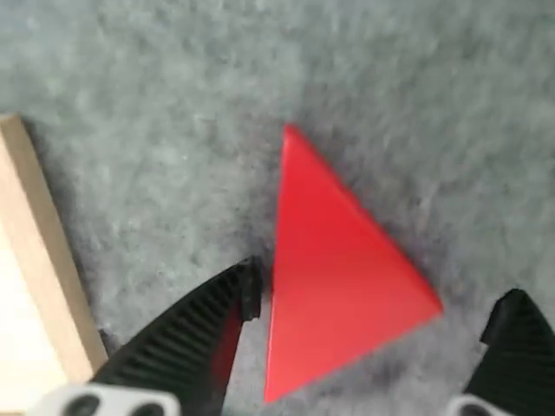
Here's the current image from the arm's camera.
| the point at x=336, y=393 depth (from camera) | 142 mm. |
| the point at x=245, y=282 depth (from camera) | 107 mm. |
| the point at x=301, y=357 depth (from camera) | 122 mm. |
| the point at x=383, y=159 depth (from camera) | 100 mm. |
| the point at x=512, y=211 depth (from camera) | 104 mm. |
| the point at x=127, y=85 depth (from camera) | 95 mm. |
